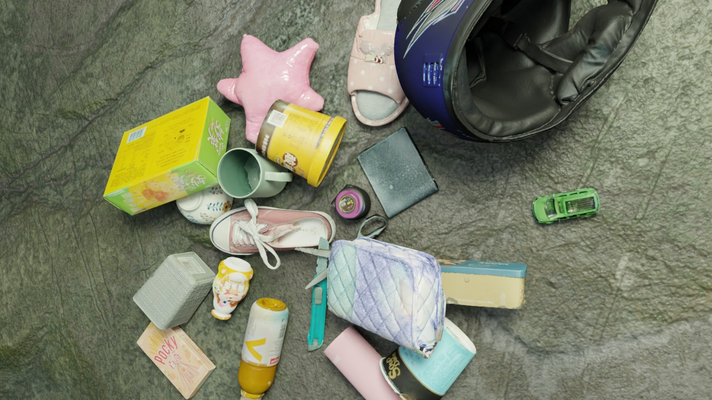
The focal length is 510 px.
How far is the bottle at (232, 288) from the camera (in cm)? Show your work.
Edge pixels: (239, 258), (219, 319)
Physical span ~ 11.7 cm
Span in the image = sqrt((239 - 219)**2 + (319 - 258)**2) = 64 px
Depth = focal length * physical span / span in the image = 510 * 11.7 / 64 = 93.2 cm
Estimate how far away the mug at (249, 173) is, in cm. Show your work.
Edge pixels: (216, 174), (292, 174)
Physical span ~ 12.8 cm
Span in the image = 292 - 216 = 76 px
Depth = focal length * physical span / span in the image = 510 * 12.8 / 76 = 85.9 cm
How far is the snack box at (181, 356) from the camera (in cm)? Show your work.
Edge pixels: (149, 324), (202, 384)
Physical span ~ 15.5 cm
Span in the image = sqrt((202 - 149)**2 + (384 - 324)**2) = 80 px
Depth = focal length * physical span / span in the image = 510 * 15.5 / 80 = 98.8 cm
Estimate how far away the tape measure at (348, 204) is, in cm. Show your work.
Edge pixels: (340, 216), (365, 191)
Physical span ~ 5.9 cm
Span in the image = sqrt((365 - 340)**2 + (216 - 191)**2) = 35 px
Depth = focal length * physical span / span in the image = 510 * 5.9 / 35 = 86.0 cm
